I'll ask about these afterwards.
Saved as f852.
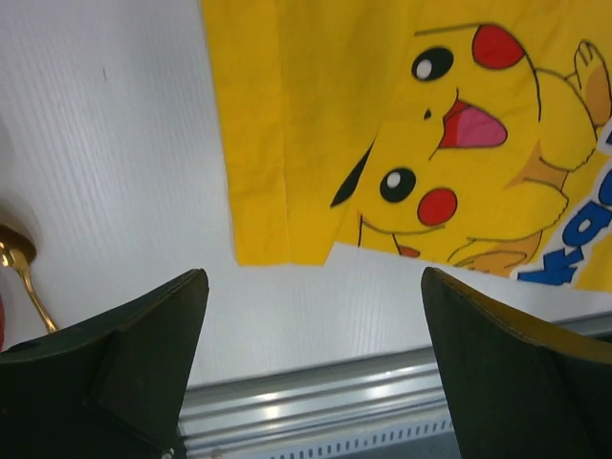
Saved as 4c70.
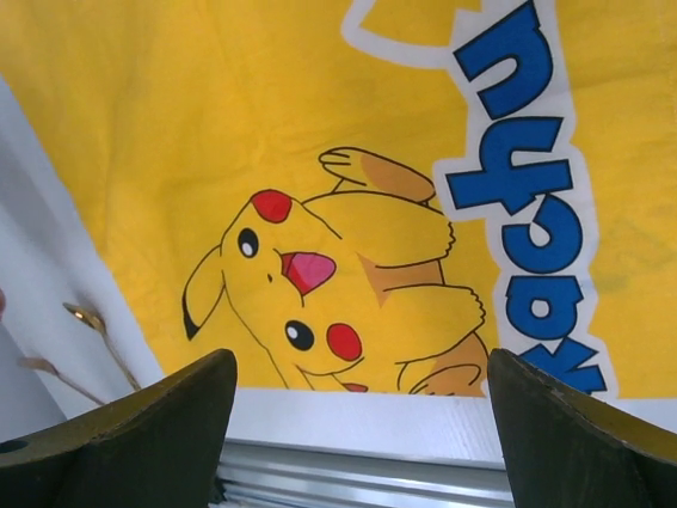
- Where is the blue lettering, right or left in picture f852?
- Right
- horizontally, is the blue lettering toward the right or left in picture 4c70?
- Right
